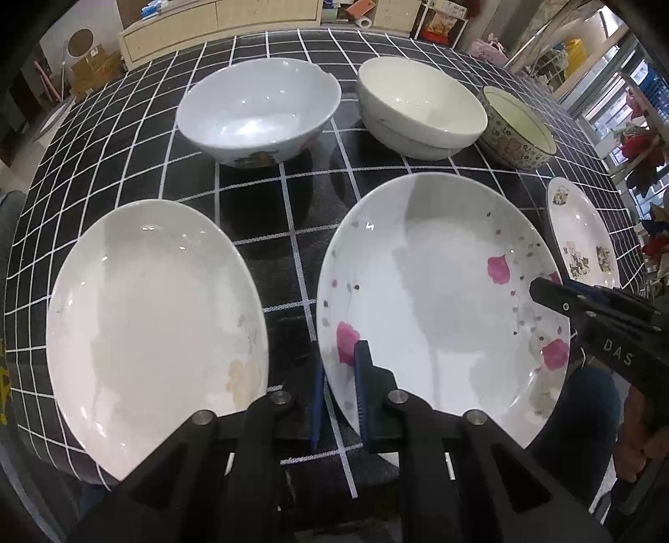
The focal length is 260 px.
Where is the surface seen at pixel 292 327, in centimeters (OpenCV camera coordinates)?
(-2.8, 2.8, 15.2)

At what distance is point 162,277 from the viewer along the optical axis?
13.4 cm

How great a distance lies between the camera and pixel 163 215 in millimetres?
123

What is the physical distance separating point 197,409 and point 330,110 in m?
0.201

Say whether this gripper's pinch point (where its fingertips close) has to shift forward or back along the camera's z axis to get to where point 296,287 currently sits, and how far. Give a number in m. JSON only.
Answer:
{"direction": "forward", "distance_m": 0.028}

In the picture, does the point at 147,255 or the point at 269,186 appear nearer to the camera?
the point at 147,255

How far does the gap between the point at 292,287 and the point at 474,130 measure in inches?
7.19

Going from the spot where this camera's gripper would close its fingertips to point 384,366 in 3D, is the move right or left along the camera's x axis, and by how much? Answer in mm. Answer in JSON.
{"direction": "right", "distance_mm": 25}

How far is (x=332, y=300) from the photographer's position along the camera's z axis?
0.408 feet

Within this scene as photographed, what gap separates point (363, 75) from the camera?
0.489 ft

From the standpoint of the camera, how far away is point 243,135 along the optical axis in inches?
6.64

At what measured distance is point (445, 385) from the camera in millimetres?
143

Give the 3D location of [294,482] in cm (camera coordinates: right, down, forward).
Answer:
(-2.8, 12.8, 12.3)

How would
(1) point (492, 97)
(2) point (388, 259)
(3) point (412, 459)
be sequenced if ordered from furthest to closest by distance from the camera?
(1) point (492, 97), (2) point (388, 259), (3) point (412, 459)

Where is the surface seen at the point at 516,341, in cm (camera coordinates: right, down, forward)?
(13.4, 4.6, 15.7)

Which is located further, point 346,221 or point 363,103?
point 363,103

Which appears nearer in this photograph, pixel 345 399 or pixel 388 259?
pixel 345 399

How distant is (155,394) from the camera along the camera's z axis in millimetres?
118

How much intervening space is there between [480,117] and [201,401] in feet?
0.960

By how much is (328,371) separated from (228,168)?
16.6cm

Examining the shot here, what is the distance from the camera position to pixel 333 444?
0.442ft

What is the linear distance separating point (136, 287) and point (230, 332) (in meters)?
0.079

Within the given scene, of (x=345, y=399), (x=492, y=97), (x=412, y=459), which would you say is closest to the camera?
(x=412, y=459)

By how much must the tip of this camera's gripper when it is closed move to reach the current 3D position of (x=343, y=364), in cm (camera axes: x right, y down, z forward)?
(0.2, 0.6, -1.1)

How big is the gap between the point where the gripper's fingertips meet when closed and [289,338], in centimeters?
3.5

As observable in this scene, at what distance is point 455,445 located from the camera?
0.207 ft

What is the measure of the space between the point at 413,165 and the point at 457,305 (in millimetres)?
124
